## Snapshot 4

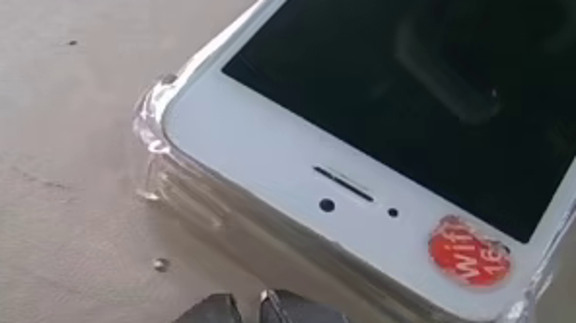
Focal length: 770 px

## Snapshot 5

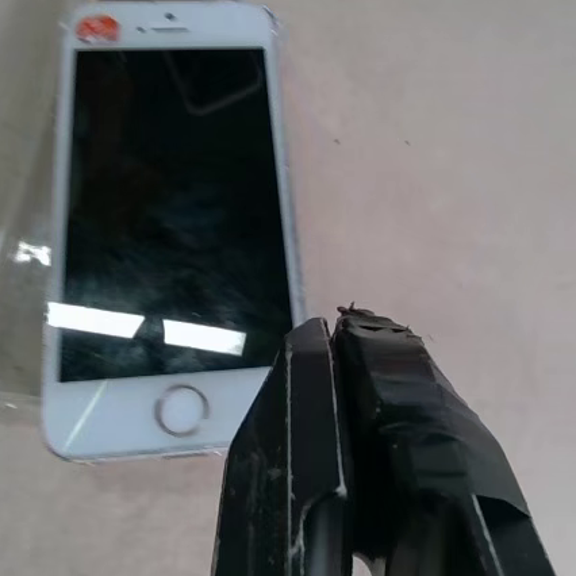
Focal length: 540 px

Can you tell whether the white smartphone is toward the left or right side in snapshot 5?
Left
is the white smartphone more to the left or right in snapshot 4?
Right
